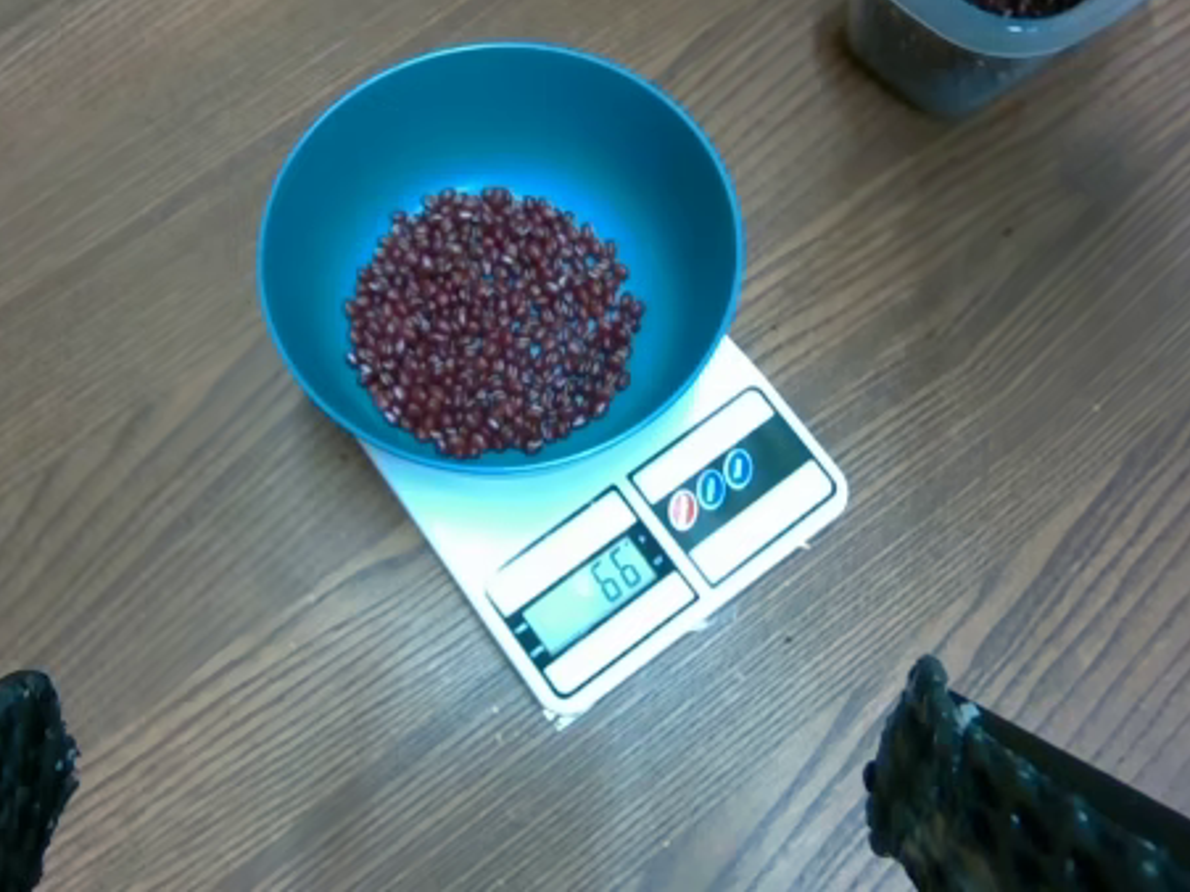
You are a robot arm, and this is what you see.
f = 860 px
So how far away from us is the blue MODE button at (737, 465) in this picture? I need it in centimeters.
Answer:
About 34.9 cm
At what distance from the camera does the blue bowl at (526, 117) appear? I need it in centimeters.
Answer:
About 34.5 cm
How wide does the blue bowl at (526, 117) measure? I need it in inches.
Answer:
About 6.6 in
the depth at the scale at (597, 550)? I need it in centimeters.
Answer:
About 34.1 cm
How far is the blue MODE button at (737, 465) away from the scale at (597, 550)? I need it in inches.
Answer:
About 2.6 in
